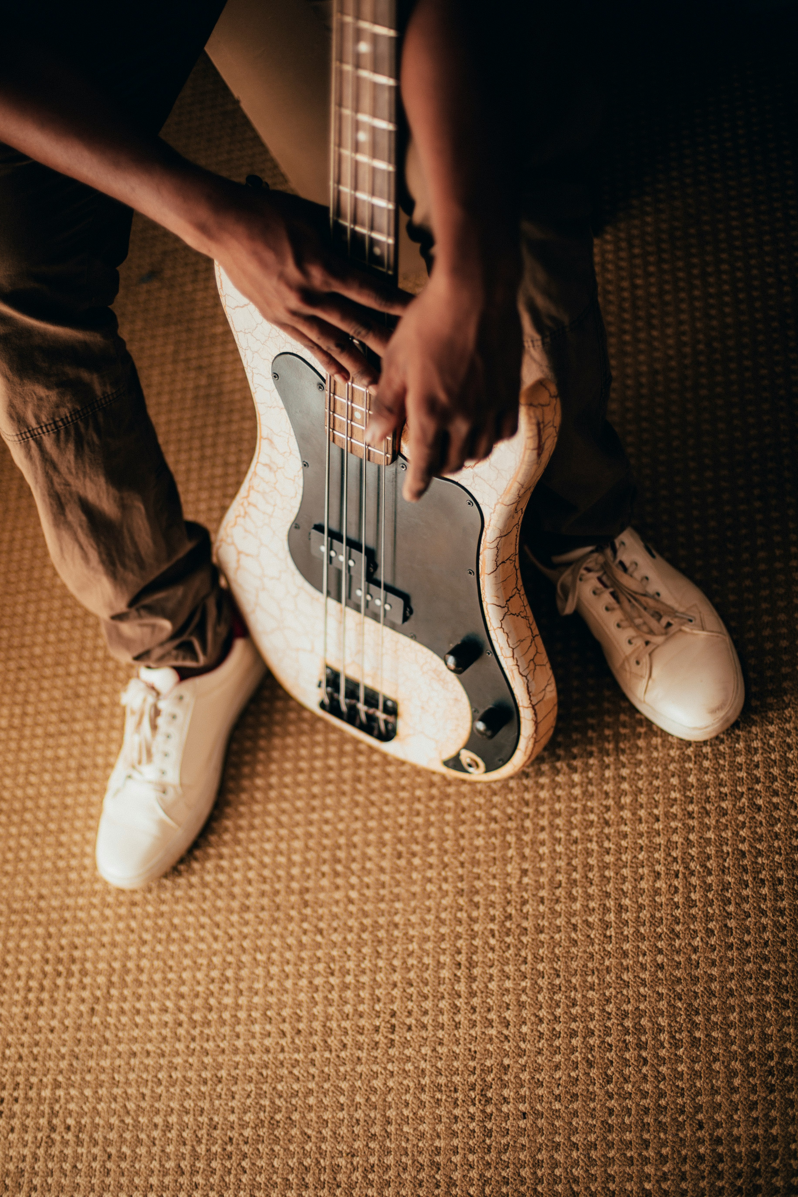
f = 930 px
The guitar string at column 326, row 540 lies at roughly 795 millimetres from the camera.
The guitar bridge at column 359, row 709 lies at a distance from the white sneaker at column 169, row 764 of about 198 millimetres.
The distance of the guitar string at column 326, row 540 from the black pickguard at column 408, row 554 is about 83 millimetres.
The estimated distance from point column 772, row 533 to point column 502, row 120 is 556 millimetres.
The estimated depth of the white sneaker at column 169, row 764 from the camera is 911 millimetres.
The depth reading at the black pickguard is 754 millimetres.
